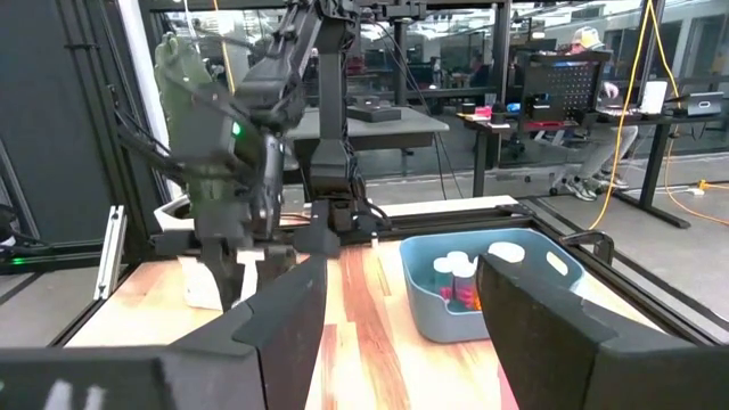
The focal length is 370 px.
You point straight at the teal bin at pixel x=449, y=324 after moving 74 millimeters to the right and 214 millimeters down.
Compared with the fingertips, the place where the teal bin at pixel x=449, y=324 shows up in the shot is lower.
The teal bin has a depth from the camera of 414 millimeters.
